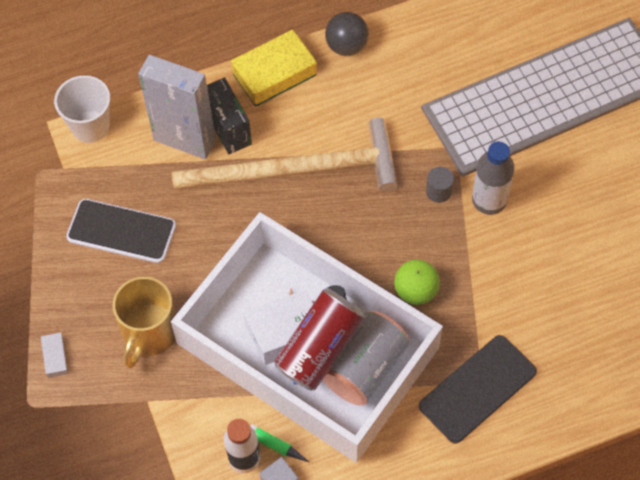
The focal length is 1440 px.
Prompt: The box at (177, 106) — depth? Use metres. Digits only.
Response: 2.0

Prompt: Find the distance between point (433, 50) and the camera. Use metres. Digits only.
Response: 2.2

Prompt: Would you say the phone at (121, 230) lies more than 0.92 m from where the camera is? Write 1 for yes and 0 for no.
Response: 1

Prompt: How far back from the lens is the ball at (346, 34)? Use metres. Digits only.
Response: 2.1

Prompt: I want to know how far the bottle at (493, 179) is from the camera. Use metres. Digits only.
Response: 2.0

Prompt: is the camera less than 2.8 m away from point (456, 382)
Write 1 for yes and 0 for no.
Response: 1

